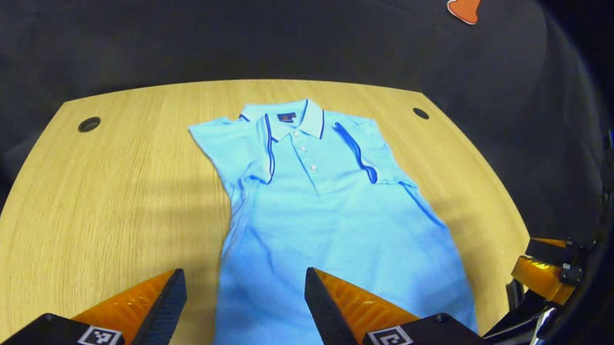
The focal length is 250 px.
Q1. How far is the spot at pixel (113,204) away from the shirt seen at (319,237)? [centimetres] Roughly is fine.
A1. 30

Q2. Camera-to-shirt seen at (319,237) range? [centimetres] Roughly is fine.
A2. 31

Q3. Tell me the distance from the camera to the spot at pixel (113,204). [centimetres] Roughly is fine.
A3. 27

Q4. Less than 70 cm from the camera: is that where the spot at pixel (260,82) is? (yes/no)
A4. yes

Q5. Is the spot at pixel (151,258) in front of the spot at pixel (191,148), as seen from the camera? (yes/no)
A5. yes

Q6. the spot at pixel (201,140) or the spot at pixel (248,254) nearer to camera
A6. spot at pixel (248,254)

Q7. I need to know if the spot at pixel (339,255) is closer than 20 cm to the camera. (yes/no)
A7. no

